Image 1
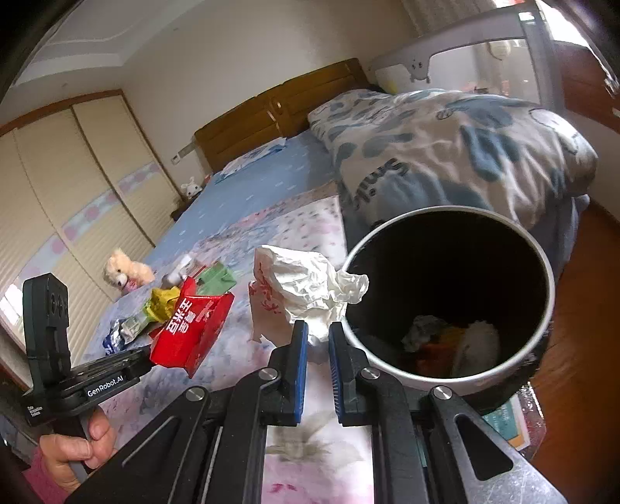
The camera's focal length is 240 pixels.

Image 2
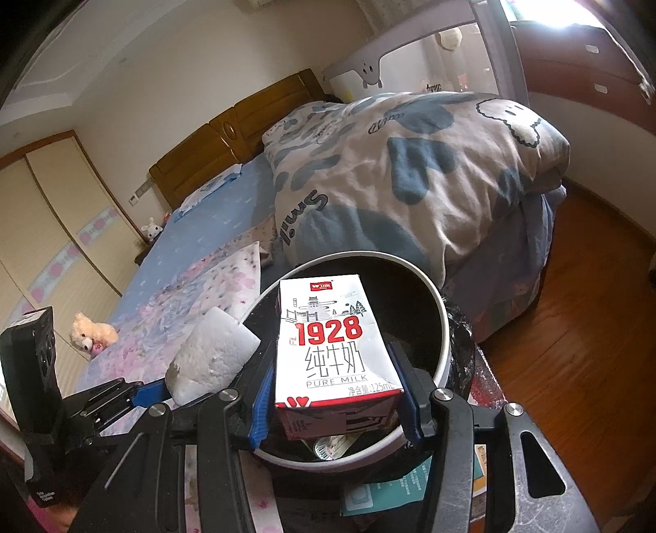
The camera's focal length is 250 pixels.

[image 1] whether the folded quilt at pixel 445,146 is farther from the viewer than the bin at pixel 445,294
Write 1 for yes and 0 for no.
1
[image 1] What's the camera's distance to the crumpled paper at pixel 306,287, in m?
0.134 m, roughly.
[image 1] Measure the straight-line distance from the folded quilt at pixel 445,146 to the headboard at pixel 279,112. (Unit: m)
Somewhere around 2.076 m.
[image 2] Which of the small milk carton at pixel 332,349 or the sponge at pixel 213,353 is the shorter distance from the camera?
The small milk carton.
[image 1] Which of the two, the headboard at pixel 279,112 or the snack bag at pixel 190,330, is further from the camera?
My answer is the headboard.
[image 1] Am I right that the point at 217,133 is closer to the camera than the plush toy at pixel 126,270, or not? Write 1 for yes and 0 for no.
0
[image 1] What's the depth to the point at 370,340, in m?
It's roughly 0.192 m from the lens.
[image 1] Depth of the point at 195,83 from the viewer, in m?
The camera is 1.674 m from the point at 195,83.
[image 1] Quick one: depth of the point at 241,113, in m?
The camera is 1.900 m from the point at 241,113.
